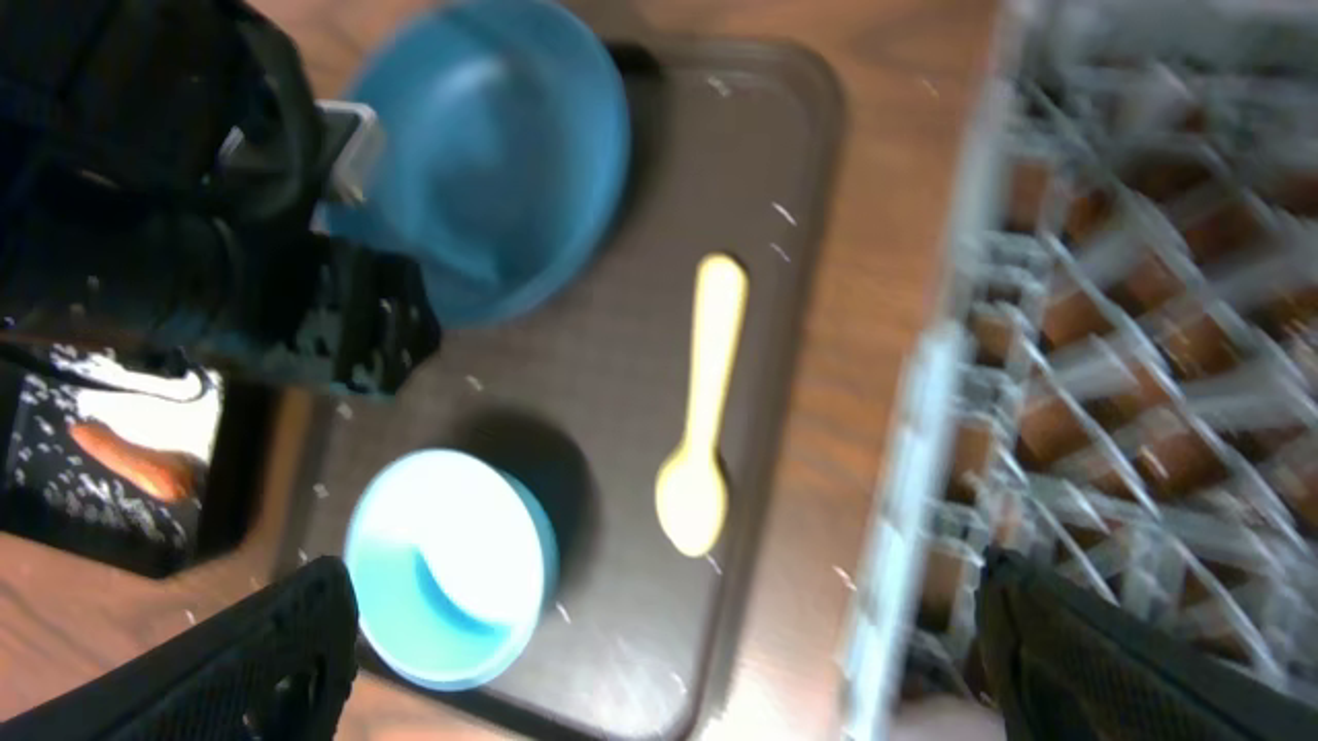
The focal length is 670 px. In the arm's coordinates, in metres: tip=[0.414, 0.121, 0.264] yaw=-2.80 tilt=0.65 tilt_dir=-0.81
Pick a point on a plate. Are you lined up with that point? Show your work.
Plate: at (495, 153)
Spot straight below the gripper: (808, 514)
Offset right in the image ≈ -0.190 m
Offset up in the image ≈ 0.225 m
Image right, in the arm's axes = (cos(yaw), sin(yaw)) = (cos(-2.80), sin(-2.80)) = (-0.942, -0.335)
Image up, in the arm's axes = (-sin(yaw), cos(yaw)) = (0.335, -0.942)
Move = offset right × image right + offset up × image up = -0.190 × (-0.942, -0.335) + 0.225 × (0.335, -0.942) = (0.254, -0.148) m
New position = tip + move = (0.414, 0.121) + (0.254, -0.148) = (0.668, -0.027) m
Length of the move = √(0.254² + (-0.148)²) = 0.294 m
Lined up (within 0.02 m)? 0.294 ≥ 0.02, so no
